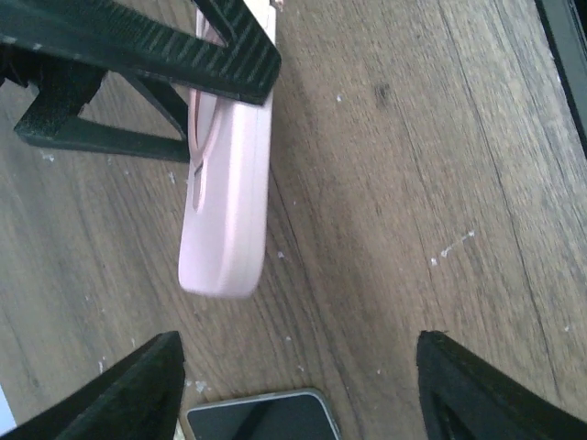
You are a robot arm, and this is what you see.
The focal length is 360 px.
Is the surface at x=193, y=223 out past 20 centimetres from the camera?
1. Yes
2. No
2. No

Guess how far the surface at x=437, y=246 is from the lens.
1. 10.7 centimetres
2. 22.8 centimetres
2. 22.8 centimetres

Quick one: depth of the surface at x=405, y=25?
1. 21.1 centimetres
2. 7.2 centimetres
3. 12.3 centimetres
1. 21.1 centimetres

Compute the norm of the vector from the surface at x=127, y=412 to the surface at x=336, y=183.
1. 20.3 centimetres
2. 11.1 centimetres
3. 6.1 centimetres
1. 20.3 centimetres

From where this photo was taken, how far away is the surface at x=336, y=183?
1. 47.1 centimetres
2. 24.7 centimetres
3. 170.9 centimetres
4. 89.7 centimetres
2. 24.7 centimetres

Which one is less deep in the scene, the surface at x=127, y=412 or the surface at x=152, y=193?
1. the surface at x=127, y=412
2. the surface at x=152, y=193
1. the surface at x=127, y=412

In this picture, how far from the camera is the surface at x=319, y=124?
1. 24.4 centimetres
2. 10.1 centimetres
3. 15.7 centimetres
1. 24.4 centimetres

